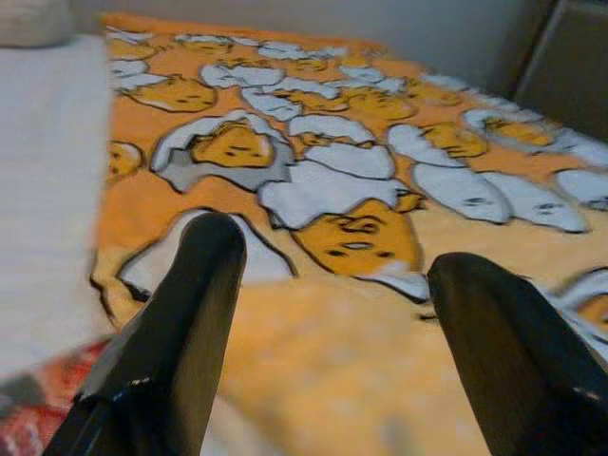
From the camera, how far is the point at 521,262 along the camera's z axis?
376 mm

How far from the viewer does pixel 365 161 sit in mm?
512

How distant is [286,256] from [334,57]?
0.789 meters

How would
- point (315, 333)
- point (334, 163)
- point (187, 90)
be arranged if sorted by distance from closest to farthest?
point (315, 333)
point (334, 163)
point (187, 90)

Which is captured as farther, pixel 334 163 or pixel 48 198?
pixel 334 163

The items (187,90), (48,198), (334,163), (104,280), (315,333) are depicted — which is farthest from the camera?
(187,90)

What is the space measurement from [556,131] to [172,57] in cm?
76.3

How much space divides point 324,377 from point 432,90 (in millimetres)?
790

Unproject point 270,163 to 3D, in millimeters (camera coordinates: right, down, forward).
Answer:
(-44, -78, 462)

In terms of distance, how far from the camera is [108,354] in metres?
0.062

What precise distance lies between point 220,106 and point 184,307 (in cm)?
56.8

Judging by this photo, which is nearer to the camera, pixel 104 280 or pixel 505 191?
pixel 104 280

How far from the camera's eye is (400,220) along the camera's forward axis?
40.8cm

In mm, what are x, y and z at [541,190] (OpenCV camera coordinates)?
(312, -52, 515)

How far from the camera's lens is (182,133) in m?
0.492

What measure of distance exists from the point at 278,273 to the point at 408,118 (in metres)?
0.481

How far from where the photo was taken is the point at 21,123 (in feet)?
1.586

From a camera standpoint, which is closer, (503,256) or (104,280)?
(104,280)

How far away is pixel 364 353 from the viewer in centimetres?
23.2

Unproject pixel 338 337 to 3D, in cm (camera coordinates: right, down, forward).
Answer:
(1.9, 6.6, 23.7)

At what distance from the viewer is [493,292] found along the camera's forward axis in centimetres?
7.8

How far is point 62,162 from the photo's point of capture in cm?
41.9

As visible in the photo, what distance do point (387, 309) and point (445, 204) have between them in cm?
23.2
